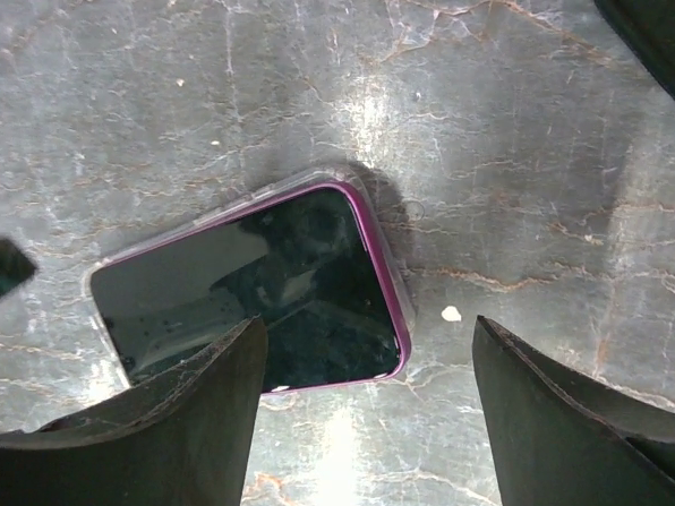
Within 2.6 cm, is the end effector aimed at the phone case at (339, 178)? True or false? true
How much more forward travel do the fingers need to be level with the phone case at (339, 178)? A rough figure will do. roughly 6 cm
